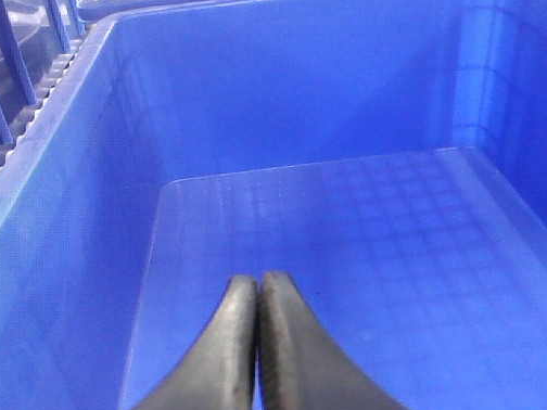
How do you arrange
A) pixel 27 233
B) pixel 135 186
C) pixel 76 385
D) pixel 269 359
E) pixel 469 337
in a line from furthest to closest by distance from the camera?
pixel 135 186, pixel 469 337, pixel 76 385, pixel 27 233, pixel 269 359

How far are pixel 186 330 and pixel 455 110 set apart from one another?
0.298 metres

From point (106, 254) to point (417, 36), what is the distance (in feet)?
0.968

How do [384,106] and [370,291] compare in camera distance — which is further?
[384,106]

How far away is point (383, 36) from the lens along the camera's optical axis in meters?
0.433

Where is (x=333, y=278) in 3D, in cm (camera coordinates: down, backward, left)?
(5.2, -38.9, -4.3)

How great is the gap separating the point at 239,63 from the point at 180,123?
0.074 m

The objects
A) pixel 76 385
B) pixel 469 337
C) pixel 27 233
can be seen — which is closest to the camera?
pixel 27 233

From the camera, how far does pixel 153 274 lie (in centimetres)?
40.7

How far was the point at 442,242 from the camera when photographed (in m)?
0.412

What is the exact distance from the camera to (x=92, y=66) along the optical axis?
1.125 ft

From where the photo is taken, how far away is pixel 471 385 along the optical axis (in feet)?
1.021

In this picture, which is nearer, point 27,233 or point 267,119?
point 27,233

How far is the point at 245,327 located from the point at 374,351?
0.844 ft

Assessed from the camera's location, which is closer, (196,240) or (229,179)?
(196,240)

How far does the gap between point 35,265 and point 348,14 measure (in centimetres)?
30.4

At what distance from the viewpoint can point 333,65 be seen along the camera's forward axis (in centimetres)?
44.5

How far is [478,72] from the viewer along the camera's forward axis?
17.94 inches

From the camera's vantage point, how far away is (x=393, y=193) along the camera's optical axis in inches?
18.43

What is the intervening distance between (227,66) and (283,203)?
12.6 cm

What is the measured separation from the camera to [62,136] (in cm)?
28.0

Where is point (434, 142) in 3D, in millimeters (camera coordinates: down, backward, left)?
(-58, -497, -148)

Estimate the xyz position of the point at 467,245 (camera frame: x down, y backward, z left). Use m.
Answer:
(0.030, -0.405, -0.143)
